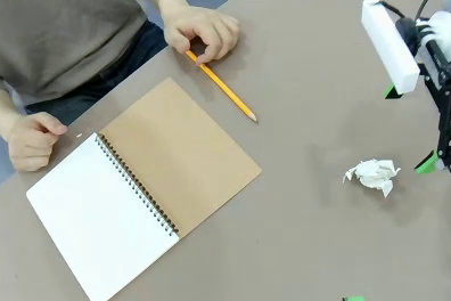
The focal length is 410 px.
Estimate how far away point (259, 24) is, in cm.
60.9
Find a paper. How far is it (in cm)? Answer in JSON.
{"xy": [375, 173], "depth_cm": 46.8}
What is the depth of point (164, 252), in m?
0.518
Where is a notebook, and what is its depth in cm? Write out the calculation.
Pixel: (144, 179)
Edges: (59, 251), (213, 122)
Size in pixels = √((213 − 59)² + (251 − 122)²) = 201 px
Actual size ≈ 27.8 cm
Depth = focal length × actual size ÷ size in pixels = 410 × 27.8 ÷ 201 = 56.7 cm
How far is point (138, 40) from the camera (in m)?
0.856
